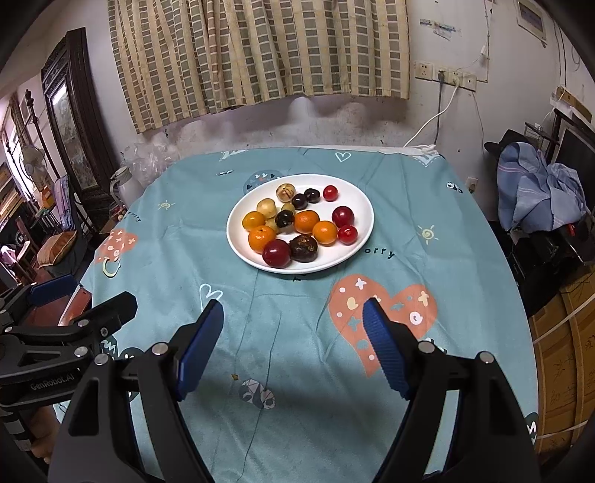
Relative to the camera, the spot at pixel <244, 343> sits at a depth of 10.8 inches.
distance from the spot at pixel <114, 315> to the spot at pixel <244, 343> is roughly 8.1 inches
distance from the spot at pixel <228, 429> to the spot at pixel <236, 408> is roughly 1.2 inches
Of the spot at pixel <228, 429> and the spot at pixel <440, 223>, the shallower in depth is the spot at pixel <228, 429>.
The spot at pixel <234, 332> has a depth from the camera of 11.2 inches.
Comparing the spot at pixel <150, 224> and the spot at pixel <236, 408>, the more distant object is the spot at pixel <150, 224>.
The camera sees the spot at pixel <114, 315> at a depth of 3.6 inches.
